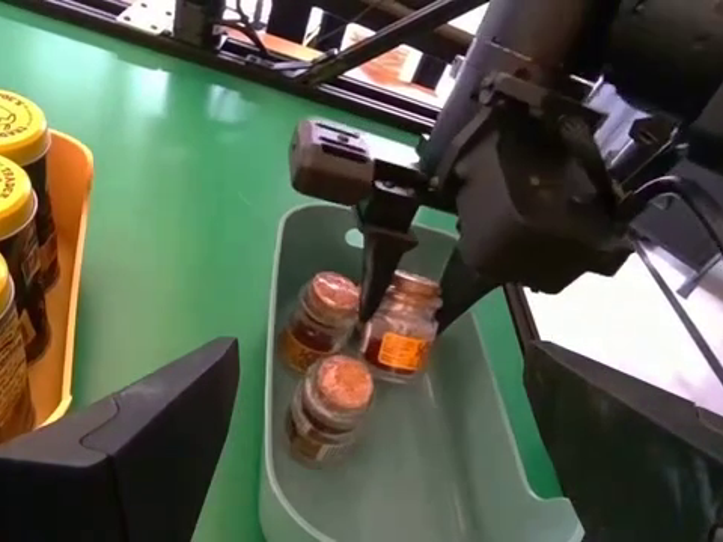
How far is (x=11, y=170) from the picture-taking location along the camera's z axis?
7.71 inches

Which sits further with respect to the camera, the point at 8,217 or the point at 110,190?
the point at 110,190

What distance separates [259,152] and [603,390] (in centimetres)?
44.1

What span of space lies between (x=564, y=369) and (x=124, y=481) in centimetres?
7.4

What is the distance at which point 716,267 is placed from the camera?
2665 mm

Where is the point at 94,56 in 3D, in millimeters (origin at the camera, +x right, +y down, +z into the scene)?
(-281, -226, 492)

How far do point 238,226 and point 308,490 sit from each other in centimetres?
21.4

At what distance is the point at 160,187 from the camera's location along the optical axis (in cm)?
38.9

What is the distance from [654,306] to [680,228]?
65.8 centimetres

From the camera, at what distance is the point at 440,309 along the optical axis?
0.954ft

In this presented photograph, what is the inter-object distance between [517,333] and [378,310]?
0.191 m

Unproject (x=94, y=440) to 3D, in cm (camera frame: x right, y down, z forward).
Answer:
(-3.5, 2.2, 6.1)

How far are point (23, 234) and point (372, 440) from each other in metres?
0.214

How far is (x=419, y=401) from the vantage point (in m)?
0.325

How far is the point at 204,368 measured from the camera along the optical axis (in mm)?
86

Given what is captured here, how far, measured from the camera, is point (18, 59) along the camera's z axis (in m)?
0.443

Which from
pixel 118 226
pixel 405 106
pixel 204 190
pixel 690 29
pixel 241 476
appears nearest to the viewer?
pixel 690 29

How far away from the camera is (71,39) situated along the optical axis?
1.642ft

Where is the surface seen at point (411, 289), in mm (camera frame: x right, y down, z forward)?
(28, 11, 279)

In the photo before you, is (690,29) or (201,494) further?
(690,29)

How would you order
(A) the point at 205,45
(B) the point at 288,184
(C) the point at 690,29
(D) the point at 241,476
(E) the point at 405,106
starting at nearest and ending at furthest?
1. (C) the point at 690,29
2. (D) the point at 241,476
3. (B) the point at 288,184
4. (A) the point at 205,45
5. (E) the point at 405,106

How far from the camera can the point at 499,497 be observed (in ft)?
0.855

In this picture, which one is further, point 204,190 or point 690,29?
point 204,190
